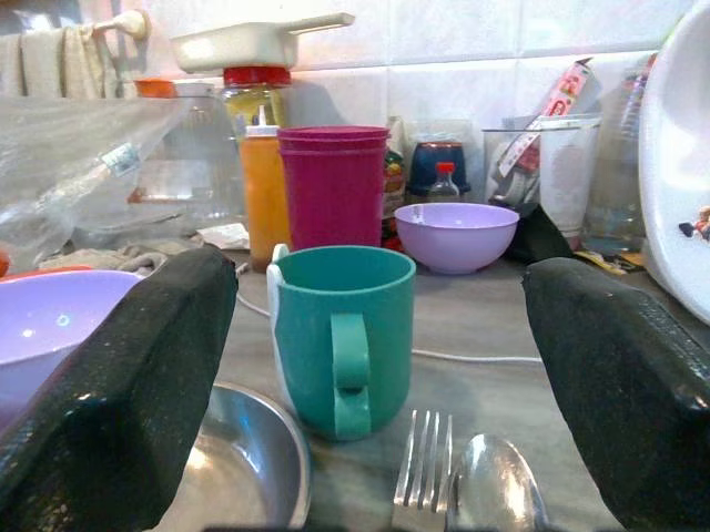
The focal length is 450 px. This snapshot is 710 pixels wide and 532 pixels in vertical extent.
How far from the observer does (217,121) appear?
0.717 metres

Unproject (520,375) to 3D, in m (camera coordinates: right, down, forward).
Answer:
(0.110, 0.077, 0.301)

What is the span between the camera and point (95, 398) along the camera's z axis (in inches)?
2.16

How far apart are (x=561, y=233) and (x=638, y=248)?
90 millimetres

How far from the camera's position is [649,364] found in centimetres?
6.1

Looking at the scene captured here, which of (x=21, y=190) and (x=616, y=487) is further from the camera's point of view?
(x=21, y=190)

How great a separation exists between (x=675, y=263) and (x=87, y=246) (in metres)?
0.610

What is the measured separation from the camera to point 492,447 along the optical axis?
8.15 inches

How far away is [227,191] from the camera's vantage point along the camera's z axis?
0.747m

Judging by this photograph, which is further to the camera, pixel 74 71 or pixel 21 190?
pixel 74 71

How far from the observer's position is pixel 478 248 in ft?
1.497

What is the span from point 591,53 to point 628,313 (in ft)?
1.976

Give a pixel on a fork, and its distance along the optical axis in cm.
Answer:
(416, 471), 21.7 cm

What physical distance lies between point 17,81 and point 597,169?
117.7 centimetres

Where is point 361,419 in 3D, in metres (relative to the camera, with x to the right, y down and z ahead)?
(0.002, 0.067, 0.190)

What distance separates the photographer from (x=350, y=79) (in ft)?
2.257

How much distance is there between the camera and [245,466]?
0.695 feet

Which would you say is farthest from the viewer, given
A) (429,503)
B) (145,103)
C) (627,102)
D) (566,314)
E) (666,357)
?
(145,103)
